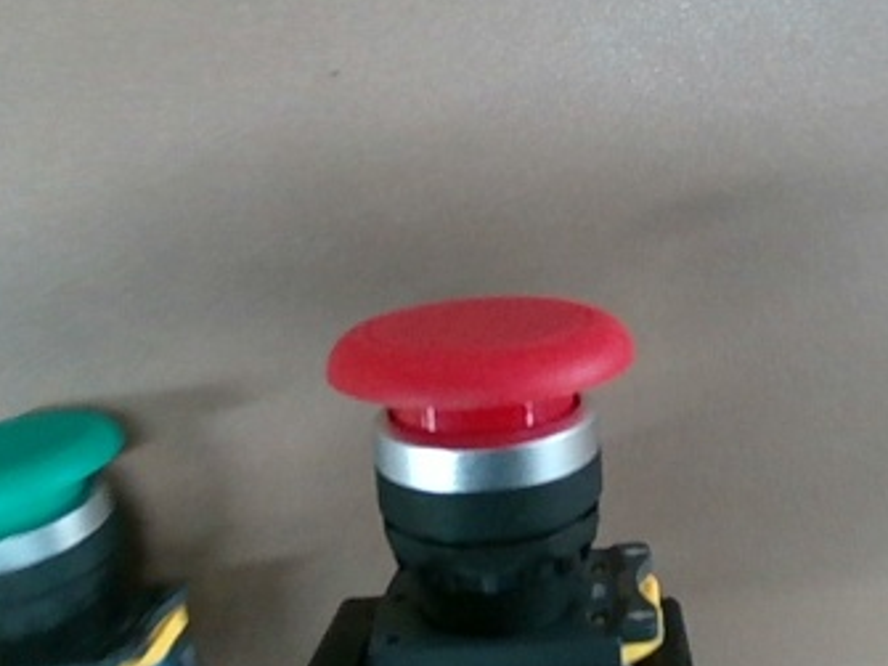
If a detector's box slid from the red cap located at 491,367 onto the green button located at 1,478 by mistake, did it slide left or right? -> left
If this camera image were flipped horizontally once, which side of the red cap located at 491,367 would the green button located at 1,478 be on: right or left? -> right
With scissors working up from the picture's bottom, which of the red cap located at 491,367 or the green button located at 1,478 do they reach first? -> the green button
